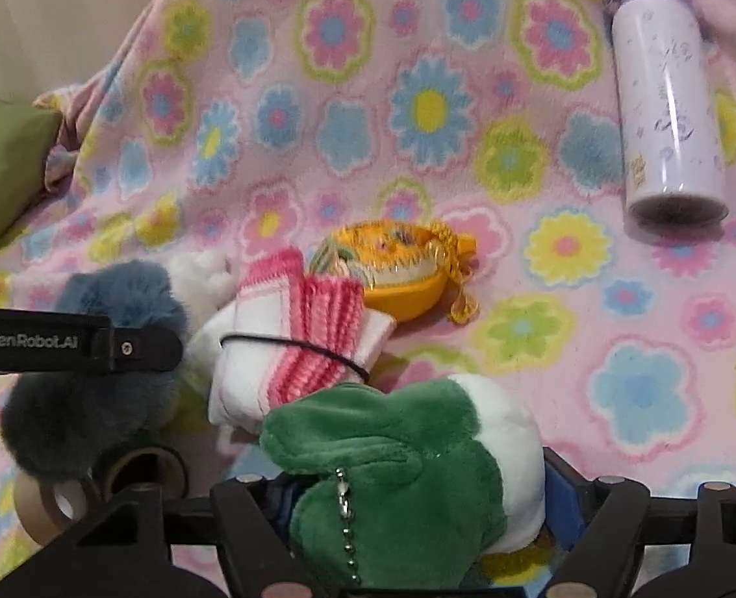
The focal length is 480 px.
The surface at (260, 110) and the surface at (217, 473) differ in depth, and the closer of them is the surface at (217, 473).
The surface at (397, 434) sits 11.7 centimeters from the camera.
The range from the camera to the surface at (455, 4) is 29.0 centimeters.
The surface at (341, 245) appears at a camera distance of 25.3 centimeters.
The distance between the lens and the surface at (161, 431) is 26.0 centimeters.
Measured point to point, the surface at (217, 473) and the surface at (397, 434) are 14.4 centimeters apart.
